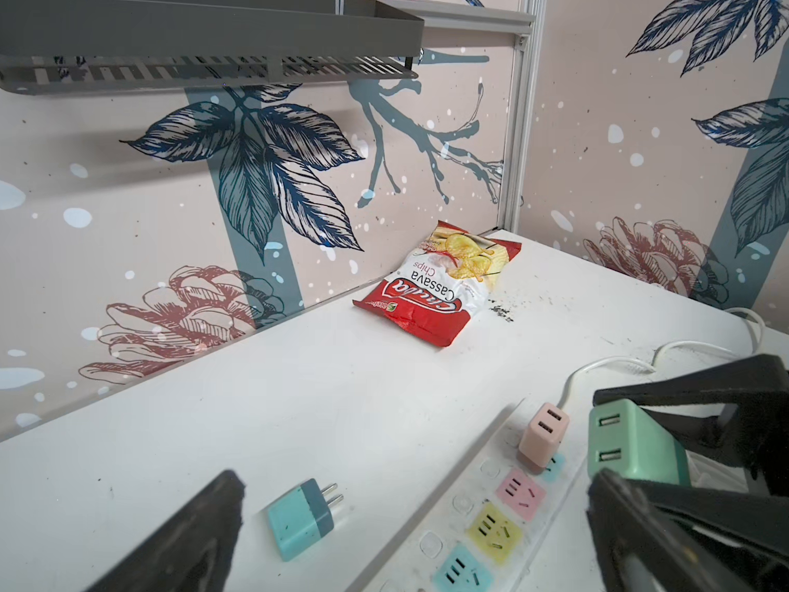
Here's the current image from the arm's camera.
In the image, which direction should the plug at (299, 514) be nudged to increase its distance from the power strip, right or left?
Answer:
left
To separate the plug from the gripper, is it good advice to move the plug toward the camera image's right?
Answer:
no
